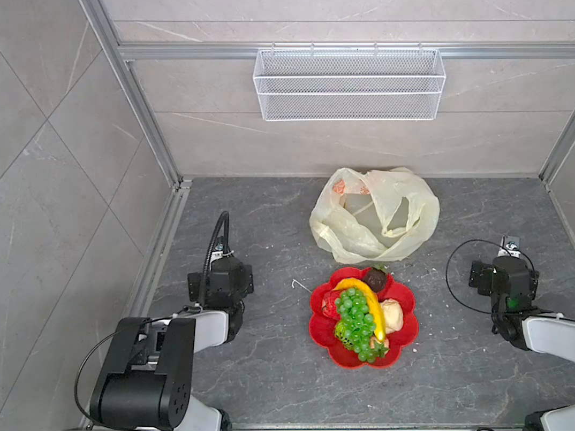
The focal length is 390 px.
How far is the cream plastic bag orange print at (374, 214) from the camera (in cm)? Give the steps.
Opposite edges: (309, 213), (439, 216)
True size ≈ 33.4 cm
Apparent size = √((439 − 309)² + (216 − 213)²) = 130 px
Depth = focal length × true size ÷ apparent size = 390 × 33.4 ÷ 130 = 100.2 cm
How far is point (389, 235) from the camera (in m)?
1.005
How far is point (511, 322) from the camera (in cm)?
70.3
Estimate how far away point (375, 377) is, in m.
0.847
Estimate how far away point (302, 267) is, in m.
1.025
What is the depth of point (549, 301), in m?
0.968
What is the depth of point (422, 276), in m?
1.008
